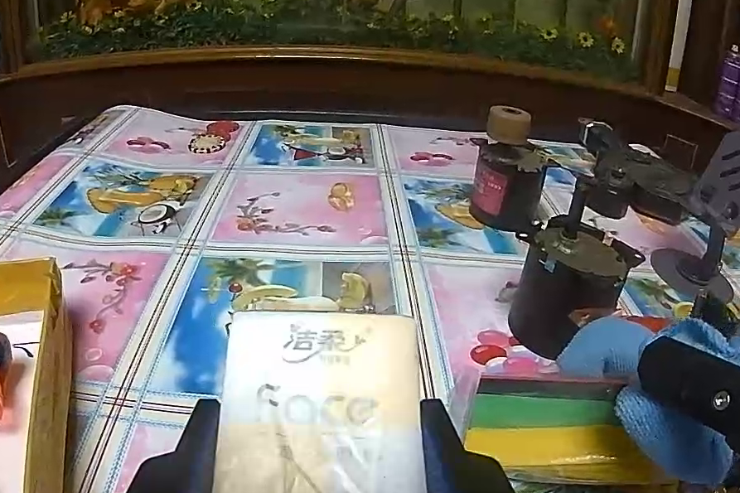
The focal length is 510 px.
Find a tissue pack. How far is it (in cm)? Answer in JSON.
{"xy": [321, 442], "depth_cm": 10.8}
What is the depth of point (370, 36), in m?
1.196
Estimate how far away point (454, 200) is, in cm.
43.4
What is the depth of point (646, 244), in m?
0.386
